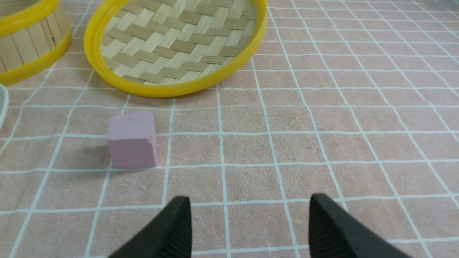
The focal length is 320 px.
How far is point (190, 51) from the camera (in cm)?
39.5
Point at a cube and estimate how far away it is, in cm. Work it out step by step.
Location: (131, 133)
Edges: (129, 113), (134, 168)
Size in the image = √((134 − 129)² + (168 − 113)²) = 55 px
Real size ≈ 4.7 cm
Distance from the camera = focal length × real size / size in the image = 320 × 4.7 / 55 = 27.3 cm
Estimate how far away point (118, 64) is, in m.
0.385
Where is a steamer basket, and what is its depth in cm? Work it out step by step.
Location: (168, 46)
Edges: (84, 48), (256, 48)
Size in the image = 256 − 84 = 172 px
Real size ≈ 20.3 cm
Distance from the camera = focal length × real size / size in the image = 320 × 20.3 / 172 = 37.8 cm
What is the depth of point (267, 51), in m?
0.443
